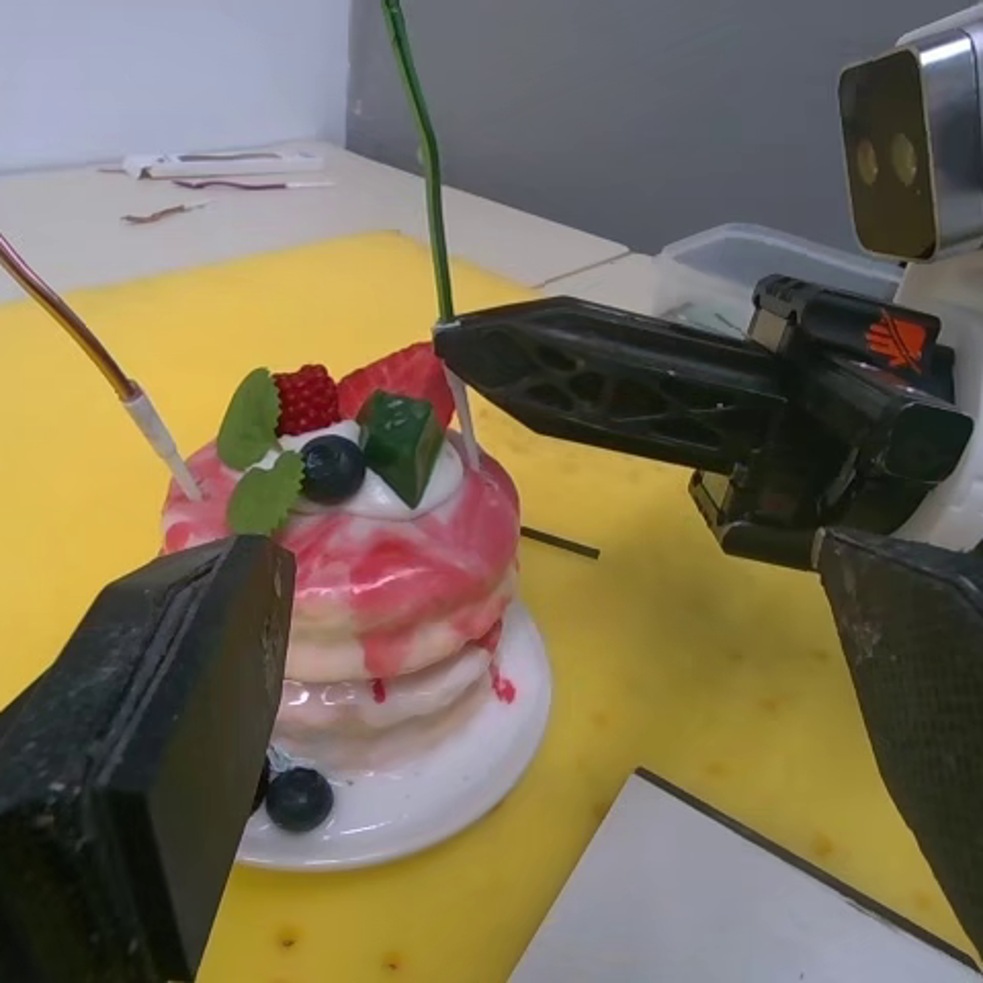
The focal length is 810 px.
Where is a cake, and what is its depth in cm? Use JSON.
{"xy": [400, 523], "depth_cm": 16.6}
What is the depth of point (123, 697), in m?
0.062
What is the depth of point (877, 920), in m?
0.179
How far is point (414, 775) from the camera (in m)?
0.182
